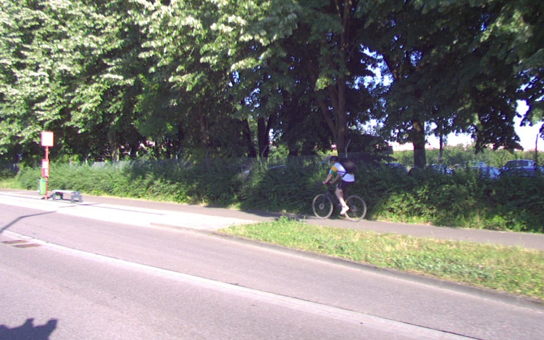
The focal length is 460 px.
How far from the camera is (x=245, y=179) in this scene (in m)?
18.3

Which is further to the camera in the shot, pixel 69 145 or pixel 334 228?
pixel 69 145

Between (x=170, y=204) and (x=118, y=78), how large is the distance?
523 cm

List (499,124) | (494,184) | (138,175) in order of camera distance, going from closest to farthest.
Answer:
(494,184) → (499,124) → (138,175)

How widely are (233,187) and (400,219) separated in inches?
291

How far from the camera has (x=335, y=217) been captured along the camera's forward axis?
1269 centimetres

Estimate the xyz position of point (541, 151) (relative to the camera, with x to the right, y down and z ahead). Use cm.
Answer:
(697, -46, 1171)

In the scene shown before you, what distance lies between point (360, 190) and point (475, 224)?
2875 millimetres

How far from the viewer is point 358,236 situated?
9.80m

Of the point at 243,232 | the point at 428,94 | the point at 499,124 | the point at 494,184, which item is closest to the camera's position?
the point at 243,232

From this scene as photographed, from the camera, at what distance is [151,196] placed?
20722mm

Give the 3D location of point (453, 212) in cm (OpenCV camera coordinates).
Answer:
(460, 105, 1154)

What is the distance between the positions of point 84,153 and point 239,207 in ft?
62.6

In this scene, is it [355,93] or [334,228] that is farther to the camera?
[355,93]

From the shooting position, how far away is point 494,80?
40.2ft

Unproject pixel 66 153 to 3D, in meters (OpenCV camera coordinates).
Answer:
(-14.40, -1.11, 32.54)

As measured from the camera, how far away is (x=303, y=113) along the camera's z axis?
20560 mm

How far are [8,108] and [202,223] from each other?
865 inches

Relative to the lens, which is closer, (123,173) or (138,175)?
(138,175)

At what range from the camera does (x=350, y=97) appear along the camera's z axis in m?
17.6

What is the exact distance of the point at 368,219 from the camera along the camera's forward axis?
11.9m

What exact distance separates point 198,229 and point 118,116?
721 inches

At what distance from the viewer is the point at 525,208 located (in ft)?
34.9
